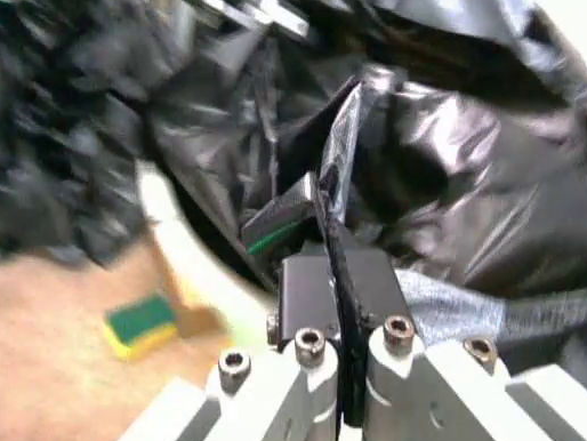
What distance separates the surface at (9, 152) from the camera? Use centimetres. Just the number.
70.2
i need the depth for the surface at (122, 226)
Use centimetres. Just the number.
77.6
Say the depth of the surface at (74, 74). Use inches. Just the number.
31.6
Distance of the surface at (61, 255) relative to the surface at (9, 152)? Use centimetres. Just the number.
17.8
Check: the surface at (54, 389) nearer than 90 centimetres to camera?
yes
